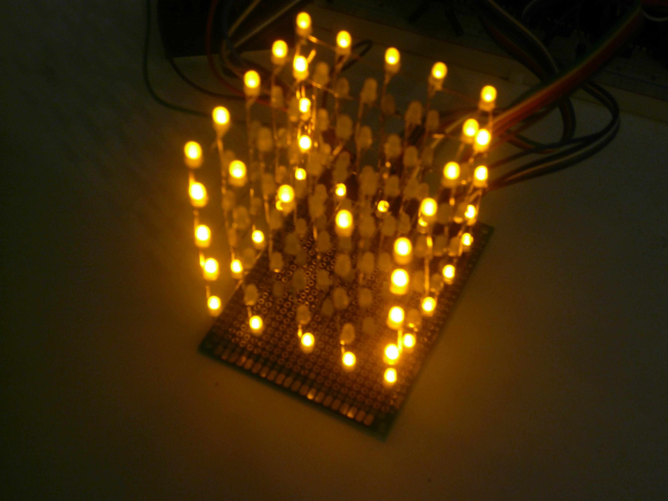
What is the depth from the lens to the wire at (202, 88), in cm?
37.1
